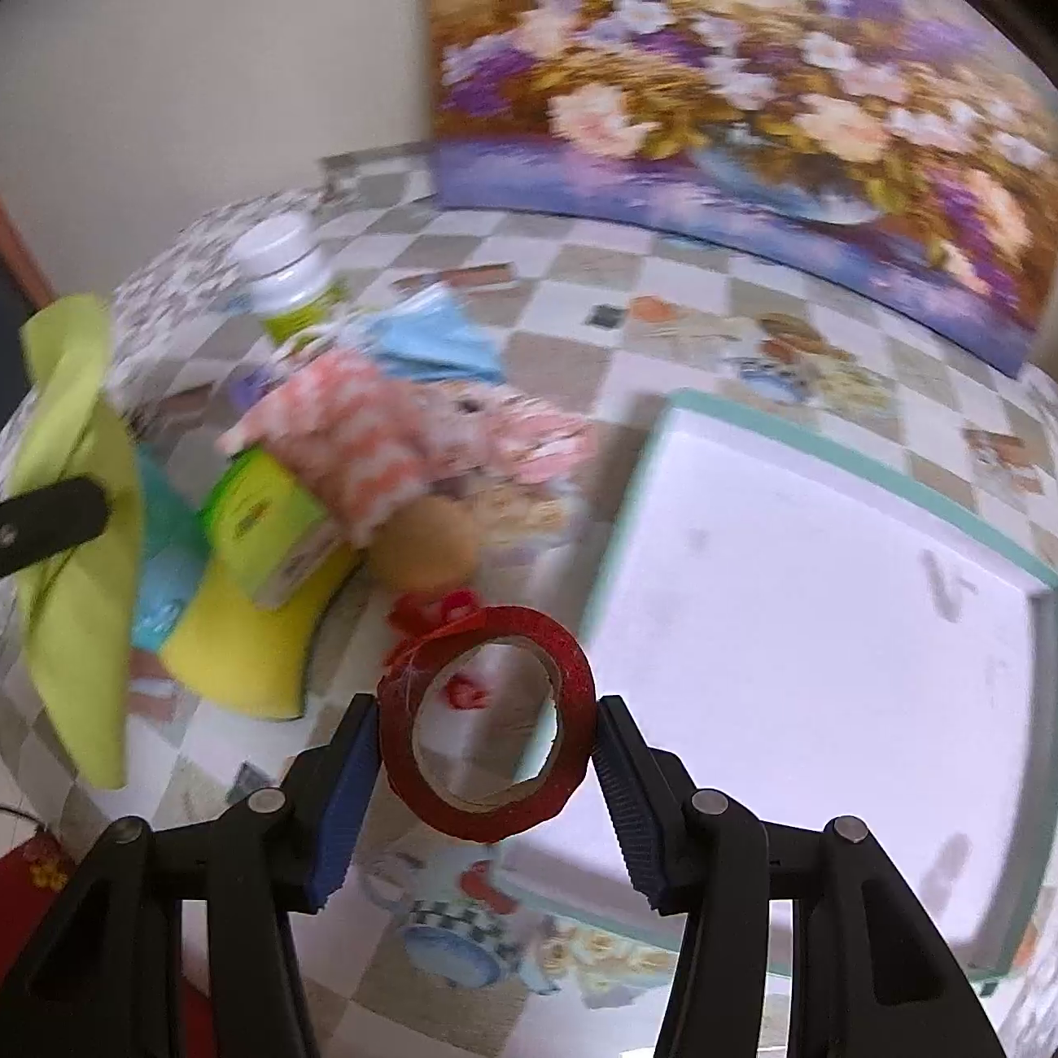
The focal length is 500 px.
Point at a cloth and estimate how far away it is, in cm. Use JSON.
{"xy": [76, 601], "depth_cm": 10.7}
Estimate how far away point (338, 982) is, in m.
0.16
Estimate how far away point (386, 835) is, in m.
0.18
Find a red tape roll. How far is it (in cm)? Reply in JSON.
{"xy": [529, 802], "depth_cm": 10.6}
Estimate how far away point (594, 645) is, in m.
0.20
